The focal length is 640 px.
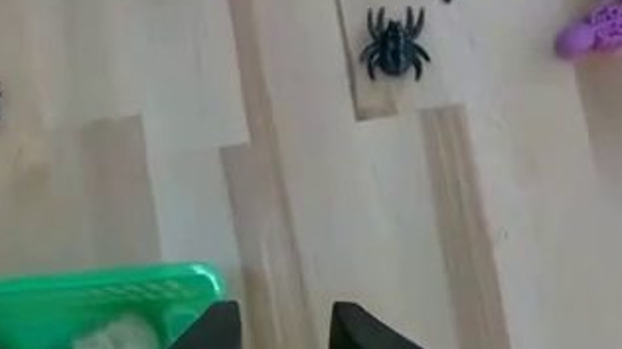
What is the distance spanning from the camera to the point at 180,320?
246mm

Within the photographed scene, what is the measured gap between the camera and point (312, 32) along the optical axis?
27.1cm

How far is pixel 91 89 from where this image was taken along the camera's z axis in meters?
0.27

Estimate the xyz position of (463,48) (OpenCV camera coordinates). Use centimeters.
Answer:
(6.0, -5.0, 27.0)

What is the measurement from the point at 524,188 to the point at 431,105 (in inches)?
1.90

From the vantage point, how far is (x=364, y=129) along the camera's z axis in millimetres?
265

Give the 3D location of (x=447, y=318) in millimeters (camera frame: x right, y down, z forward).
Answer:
(52, 56, 253)

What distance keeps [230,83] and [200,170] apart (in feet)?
0.12

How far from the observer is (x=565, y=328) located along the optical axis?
0.25 meters

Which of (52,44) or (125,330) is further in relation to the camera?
(52,44)

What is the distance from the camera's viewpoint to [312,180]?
261mm

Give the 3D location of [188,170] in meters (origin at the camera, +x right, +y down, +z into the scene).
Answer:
(-0.051, -0.001, 0.262)

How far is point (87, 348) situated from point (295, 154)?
11.2cm

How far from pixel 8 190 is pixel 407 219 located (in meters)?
0.17

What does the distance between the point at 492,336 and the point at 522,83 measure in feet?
0.33

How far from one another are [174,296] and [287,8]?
0.418 feet

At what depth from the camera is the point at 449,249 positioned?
0.26m

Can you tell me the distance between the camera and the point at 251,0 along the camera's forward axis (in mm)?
274

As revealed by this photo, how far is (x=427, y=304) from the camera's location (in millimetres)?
254

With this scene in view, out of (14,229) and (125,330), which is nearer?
(125,330)
